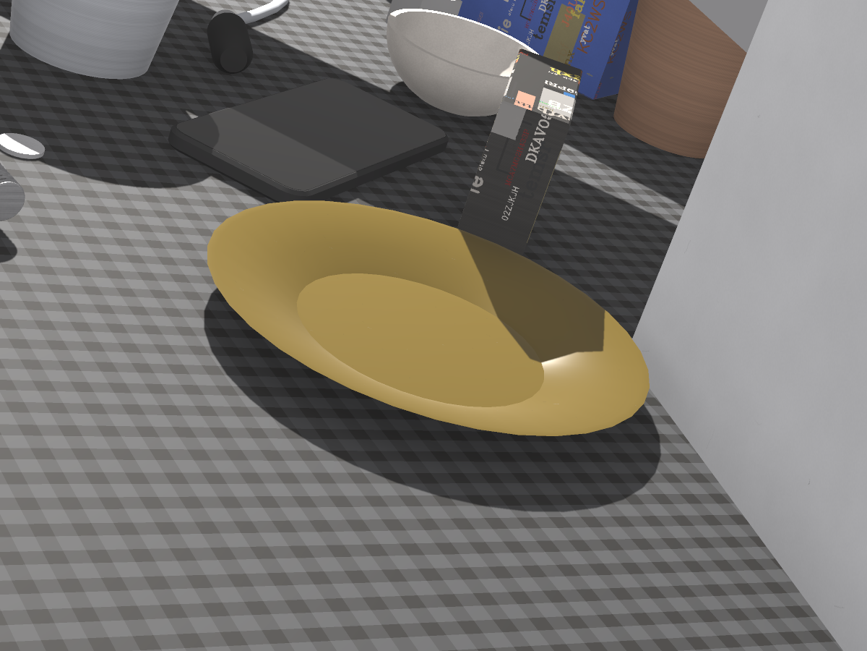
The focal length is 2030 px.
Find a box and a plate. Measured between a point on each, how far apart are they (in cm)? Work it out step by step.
Box: pixel (522, 151), depth ~ 79.8 cm
Plate: pixel (428, 318), depth ~ 75.8 cm
Offset in the image plane ~ 7.5 cm
Depth offset = 79.8 - 75.8 = 4.0 cm
Total distance = sqrt(offset in the image plane**2 + depth offset**2) = sqrt(7.5**2 + 4.0**2) = 8.5 cm
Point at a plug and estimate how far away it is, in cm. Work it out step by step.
Location: (229, 42)
Edge pixels: (210, 46), (248, 36)
Apparent size = sqrt((248 - 210)**2 + (46 - 36)**2) = 39 px
Real size ~ 1.8 cm
Depth = focal length * real size / apparent size = 2030 * 1.8 / 39 = 93.7 cm
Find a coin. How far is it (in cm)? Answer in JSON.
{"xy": [21, 146], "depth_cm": 78.6}
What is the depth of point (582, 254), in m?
0.876
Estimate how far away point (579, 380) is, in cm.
73.7
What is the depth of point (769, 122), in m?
0.723
